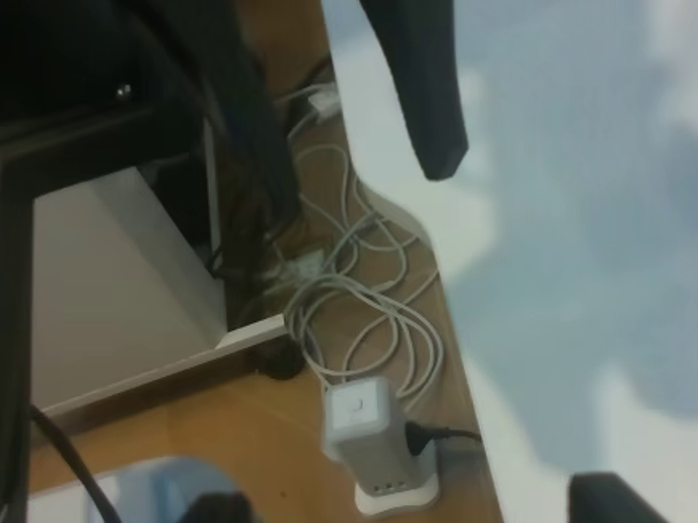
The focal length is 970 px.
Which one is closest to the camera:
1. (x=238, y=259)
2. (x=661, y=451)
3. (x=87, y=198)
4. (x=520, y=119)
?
(x=661, y=451)

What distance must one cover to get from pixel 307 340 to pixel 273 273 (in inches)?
5.37

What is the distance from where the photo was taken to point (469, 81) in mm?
435

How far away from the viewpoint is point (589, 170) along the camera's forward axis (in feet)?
1.24

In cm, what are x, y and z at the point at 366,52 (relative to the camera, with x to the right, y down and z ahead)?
(0.8, -10.0, 46.9)

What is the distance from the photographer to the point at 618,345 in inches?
12.76

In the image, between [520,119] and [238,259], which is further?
[238,259]

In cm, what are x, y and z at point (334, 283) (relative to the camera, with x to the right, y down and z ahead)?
(-2.0, 3.0, 135.1)

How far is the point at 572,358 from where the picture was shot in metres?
0.33

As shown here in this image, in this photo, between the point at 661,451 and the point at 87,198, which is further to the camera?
the point at 87,198

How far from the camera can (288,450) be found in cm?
121.6

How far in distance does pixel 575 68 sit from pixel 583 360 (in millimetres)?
150

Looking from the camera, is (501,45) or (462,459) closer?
(501,45)

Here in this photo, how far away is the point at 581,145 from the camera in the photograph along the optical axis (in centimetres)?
38.8

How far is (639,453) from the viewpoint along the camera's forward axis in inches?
11.72

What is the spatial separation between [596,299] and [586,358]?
2.5cm

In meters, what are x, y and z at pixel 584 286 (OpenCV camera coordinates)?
(0.083, 0.009, 0.344)

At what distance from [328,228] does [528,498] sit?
113.5 centimetres

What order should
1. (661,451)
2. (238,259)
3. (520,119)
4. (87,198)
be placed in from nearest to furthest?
(661,451) < (520,119) < (87,198) < (238,259)

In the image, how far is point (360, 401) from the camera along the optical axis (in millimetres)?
1031

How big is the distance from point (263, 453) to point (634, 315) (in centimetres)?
94.6

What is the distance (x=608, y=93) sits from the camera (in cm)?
40.3

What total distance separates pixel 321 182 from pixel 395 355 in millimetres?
358
